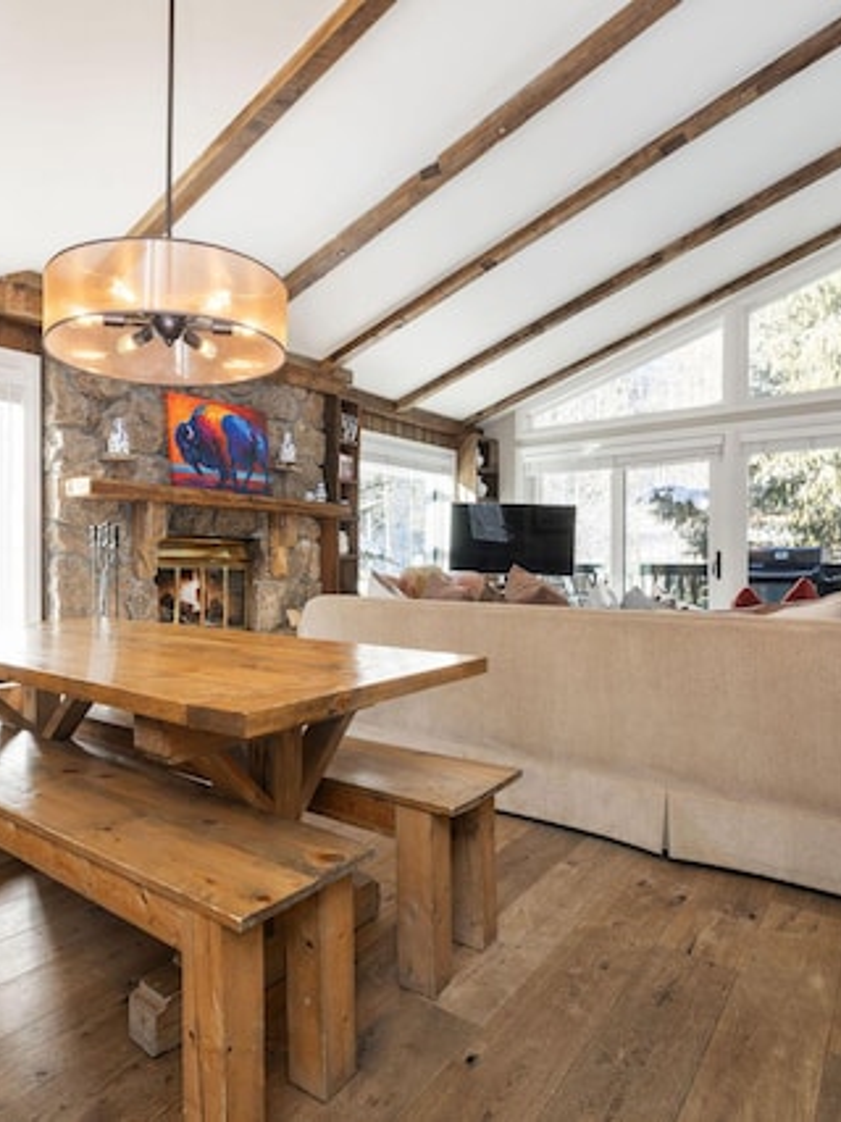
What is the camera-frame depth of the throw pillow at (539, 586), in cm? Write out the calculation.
Opposite edges: (503, 592), (568, 598)
Real size parallel to the image plane ≈ 24.9 cm
Size in pixels = sqrt((568 - 503)^2 + (598 - 592)^2) = 65 px
Focal length ≈ 750 px
Distance = focal length * real size / size in pixels = 750 * 24.9 / 65 = 287.3 cm
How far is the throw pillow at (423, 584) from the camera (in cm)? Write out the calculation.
Opposite edges: (396, 583), (449, 581)
Real size parallel to the image plane ≈ 25.4 cm
Size in pixels = sqrt((449 - 396)^2 + (583 - 581)^2) = 53 px
Distance = focal length * real size / size in pixels = 750 * 25.4 / 53 = 359.4 cm
